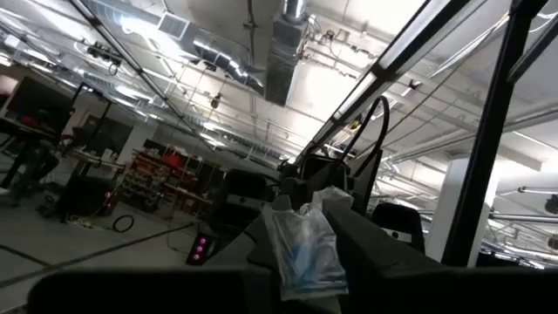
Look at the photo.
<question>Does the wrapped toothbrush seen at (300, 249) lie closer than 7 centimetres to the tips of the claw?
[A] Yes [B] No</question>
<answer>[A]</answer>
